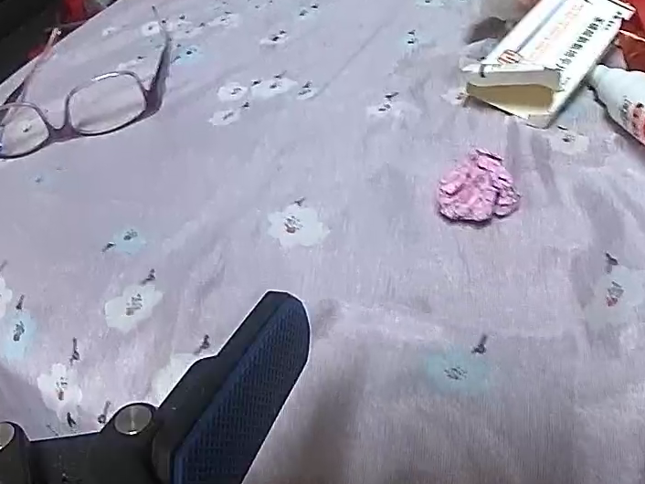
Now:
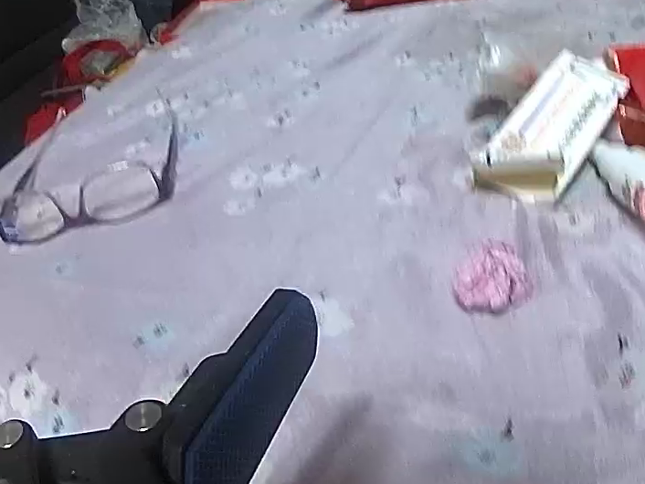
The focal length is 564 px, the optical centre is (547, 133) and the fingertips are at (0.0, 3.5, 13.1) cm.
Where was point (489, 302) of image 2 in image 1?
[473, 213]
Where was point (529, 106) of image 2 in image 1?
[528, 25]
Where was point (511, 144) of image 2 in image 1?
[506, 59]
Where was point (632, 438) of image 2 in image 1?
[616, 362]
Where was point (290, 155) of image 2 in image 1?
[282, 71]
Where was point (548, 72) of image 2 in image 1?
out of view
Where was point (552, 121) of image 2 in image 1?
[551, 40]
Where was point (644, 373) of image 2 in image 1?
[633, 294]
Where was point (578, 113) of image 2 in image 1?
[579, 34]
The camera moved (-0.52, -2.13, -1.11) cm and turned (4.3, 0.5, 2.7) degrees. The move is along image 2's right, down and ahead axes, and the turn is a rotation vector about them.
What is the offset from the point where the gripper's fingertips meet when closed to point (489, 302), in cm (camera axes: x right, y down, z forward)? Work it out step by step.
In image 1: (473, 213)
Lens distortion: too large to triangulate
Depth: about 22.6 cm
Right of the camera: about -2.4 cm
Down from the camera: about 7.0 cm
Offset = (right, down, depth) - fingertips = (-2.4, 7.0, 22.6) - (0.0, 3.5, 13.1) = (-2.4, 3.5, 9.5) cm
Would the fingertips close on that exact spot? no
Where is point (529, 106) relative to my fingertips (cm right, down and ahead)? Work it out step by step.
In image 1: (528, 25)
Lens distortion: small
With the camera's turn undone = (528, 25) rotated by (-4.3, -0.5, -2.7) degrees = (519, 69)
Parallax in y = 69 - 106 = -37 px
Pixels from centre = 69 - 133 = -64 px
Depth = (focal length * move down - pixels from centre * move ahead) / parallax = (564 * (-2.13) - (-64) * (-1.11)) / (-37) = (-1201.32 - 71.04) / (-37) = -1272.36 / (-37) = 34.4 cm
Right of the camera = (x - centre x) * depth / focal length = (529 - 547) * 34.4 / 564 = -1.1 cm
Down from the camera = (y - centre y) * depth / focal length = (106 - 133) * 34.4 / 564 = -1.6 cm
Offset = (right, down, depth) - fingertips = (-1.1, -1.6, 34.4) - (0.0, 3.5, 13.1) = (-1.1, -5.1, 21.3) cm
Would the fingertips close on that exact spot? no
